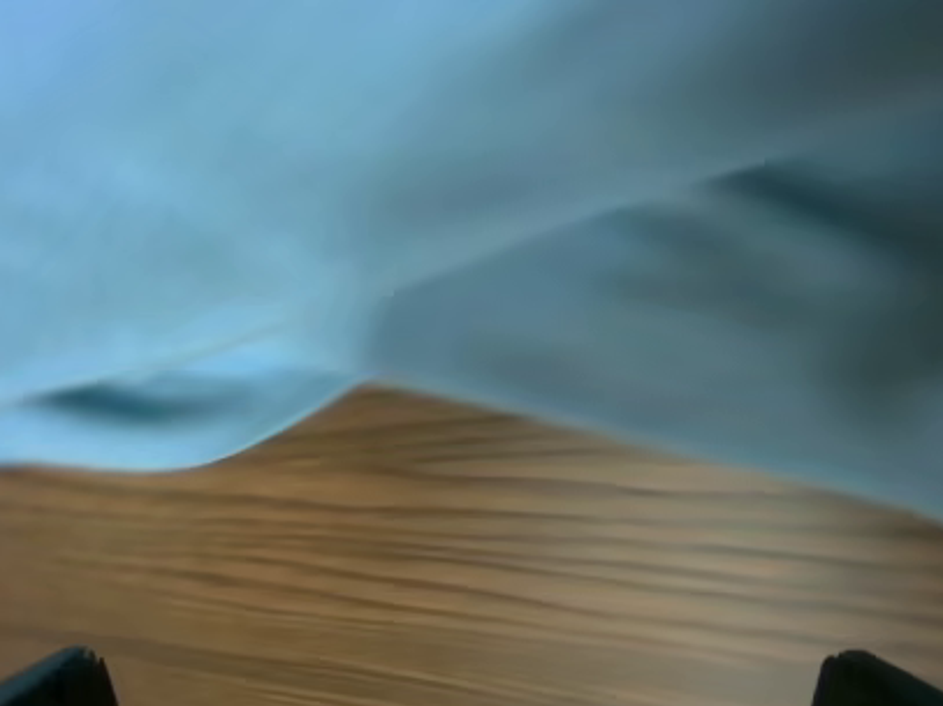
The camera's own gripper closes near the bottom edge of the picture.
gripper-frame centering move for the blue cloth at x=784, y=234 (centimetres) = 5.0 right, 4.8 up
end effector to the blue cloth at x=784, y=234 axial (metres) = 0.045
